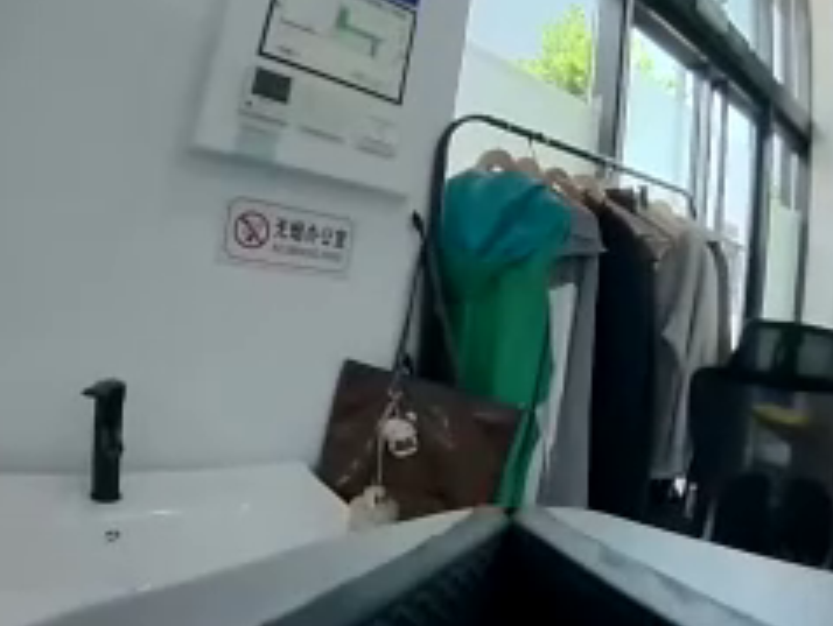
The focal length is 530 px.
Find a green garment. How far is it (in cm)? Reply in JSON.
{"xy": [505, 229], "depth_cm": 110.3}
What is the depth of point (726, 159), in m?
2.715
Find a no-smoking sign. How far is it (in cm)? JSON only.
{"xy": [264, 232], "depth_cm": 88.8}
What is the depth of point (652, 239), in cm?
126.3
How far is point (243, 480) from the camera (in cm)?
80.7
